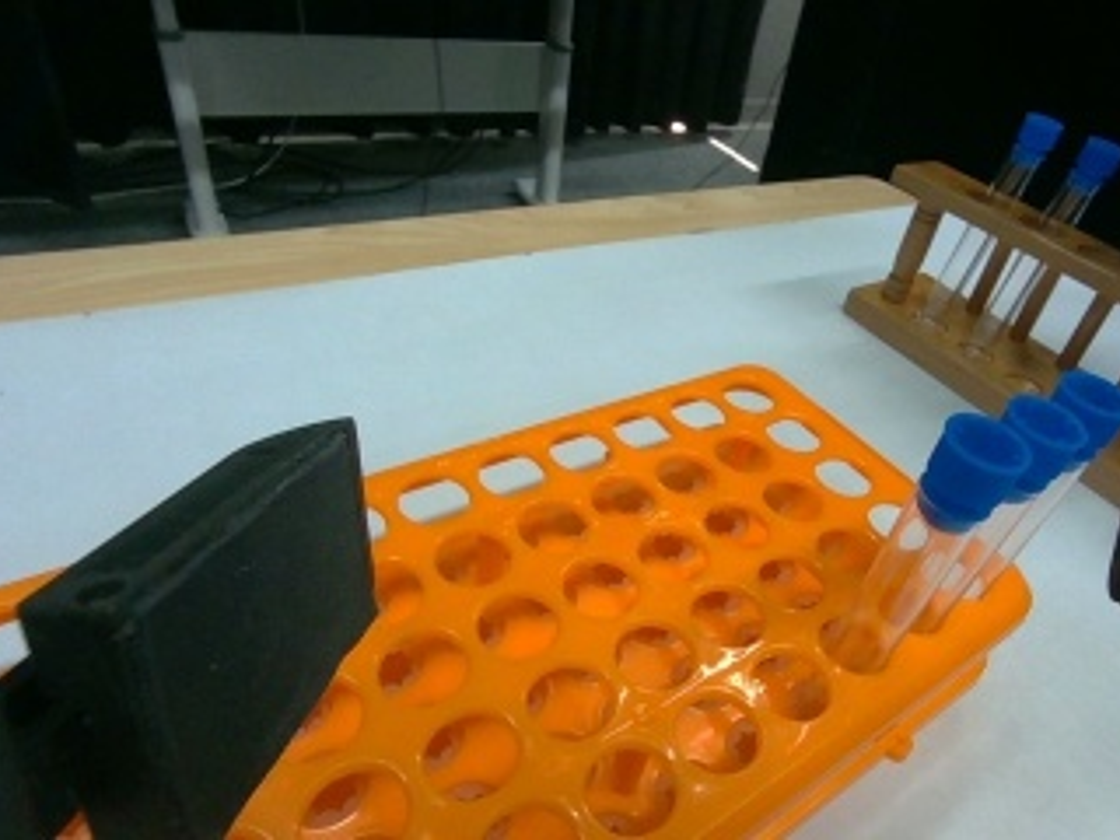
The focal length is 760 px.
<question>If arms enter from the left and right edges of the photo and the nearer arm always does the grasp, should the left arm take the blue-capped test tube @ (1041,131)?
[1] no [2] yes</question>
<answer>1</answer>
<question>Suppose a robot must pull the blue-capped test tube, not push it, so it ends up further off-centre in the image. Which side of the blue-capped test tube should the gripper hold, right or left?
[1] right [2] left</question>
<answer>1</answer>
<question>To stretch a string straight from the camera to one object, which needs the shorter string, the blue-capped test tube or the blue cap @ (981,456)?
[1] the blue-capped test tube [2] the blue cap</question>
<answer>2</answer>
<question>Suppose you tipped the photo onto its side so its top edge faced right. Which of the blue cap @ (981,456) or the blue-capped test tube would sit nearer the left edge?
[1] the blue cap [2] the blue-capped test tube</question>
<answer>1</answer>
